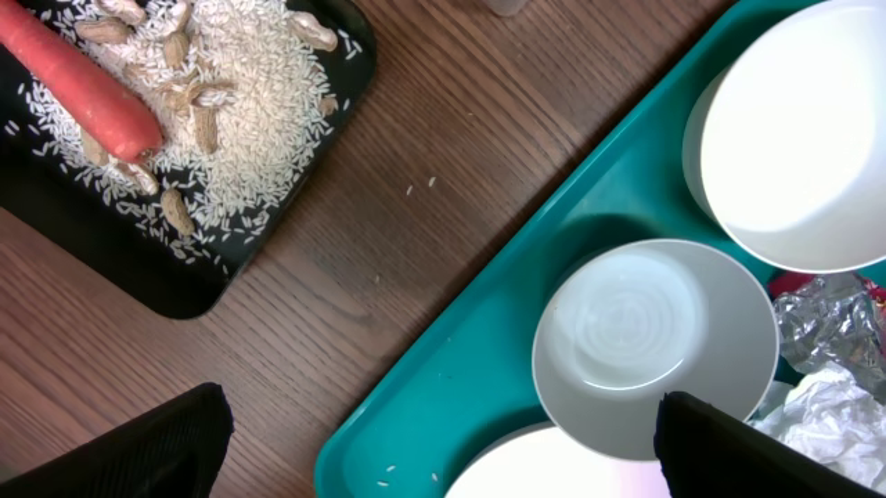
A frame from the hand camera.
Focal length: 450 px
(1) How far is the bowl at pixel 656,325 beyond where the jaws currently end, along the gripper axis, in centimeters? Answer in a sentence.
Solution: The fingertips would come level with the bowl at pixel 656,325 after a forward move of 14.6 centimeters.
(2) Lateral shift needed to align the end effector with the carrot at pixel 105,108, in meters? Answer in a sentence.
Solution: The lateral shift required before the jaws line up with the carrot at pixel 105,108 is 0.171 meters left.
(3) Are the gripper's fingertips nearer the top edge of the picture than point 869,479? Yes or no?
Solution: Yes.
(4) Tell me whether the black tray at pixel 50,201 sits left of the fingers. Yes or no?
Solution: yes
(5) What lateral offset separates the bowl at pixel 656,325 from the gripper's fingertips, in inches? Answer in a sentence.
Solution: The arm's lateral step to align the jaws with the bowl at pixel 656,325 is 4.9 inches right.
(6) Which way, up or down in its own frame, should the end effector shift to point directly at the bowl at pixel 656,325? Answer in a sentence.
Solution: In gripper coordinates, the vertical direction toward the bowl at pixel 656,325 is down.
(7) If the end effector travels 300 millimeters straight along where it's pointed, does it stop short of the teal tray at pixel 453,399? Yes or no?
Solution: no
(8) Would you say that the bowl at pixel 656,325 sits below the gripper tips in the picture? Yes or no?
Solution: No.
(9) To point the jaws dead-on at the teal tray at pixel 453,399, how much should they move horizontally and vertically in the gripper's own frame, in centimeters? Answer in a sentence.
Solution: The sideways and vertical offset from the gripper's axis to the teal tray at pixel 453,399 is 0.6 centimeters right and 13.7 centimeters down.
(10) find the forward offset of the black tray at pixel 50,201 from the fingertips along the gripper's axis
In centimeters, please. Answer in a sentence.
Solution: Along the gripper's pointing direction, the black tray at pixel 50,201 lies ahead of the fingertips by 17.5 centimeters.
